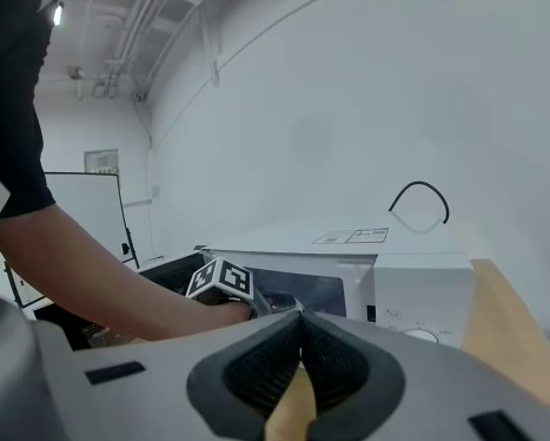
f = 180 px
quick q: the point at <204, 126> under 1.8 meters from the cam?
yep
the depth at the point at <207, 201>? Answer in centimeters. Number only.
133.2
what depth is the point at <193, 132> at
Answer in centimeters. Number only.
131.5
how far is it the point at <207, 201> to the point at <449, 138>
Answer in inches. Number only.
56.5
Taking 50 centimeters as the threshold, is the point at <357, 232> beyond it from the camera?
nope
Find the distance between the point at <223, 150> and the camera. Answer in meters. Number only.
1.107
